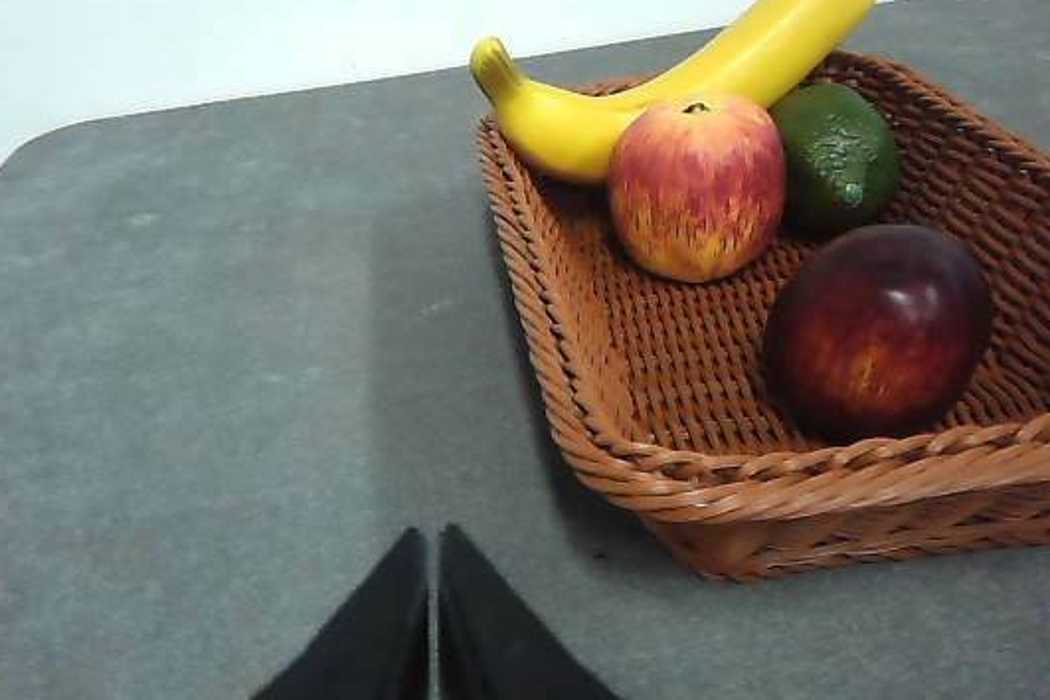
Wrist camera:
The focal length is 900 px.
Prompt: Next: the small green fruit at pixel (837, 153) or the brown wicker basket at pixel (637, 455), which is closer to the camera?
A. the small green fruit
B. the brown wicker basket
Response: B.

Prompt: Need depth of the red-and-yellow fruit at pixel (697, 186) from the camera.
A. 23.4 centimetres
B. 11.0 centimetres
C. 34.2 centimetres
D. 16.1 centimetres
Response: C.

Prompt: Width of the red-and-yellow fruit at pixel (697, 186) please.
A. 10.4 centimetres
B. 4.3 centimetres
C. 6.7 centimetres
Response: C.

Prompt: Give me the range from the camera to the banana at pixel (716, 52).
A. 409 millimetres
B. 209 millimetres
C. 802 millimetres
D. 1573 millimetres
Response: A.

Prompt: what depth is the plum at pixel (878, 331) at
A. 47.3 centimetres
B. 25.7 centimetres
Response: B.

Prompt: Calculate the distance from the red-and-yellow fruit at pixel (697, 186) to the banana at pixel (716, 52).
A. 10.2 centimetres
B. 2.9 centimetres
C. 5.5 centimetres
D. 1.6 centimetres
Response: A.

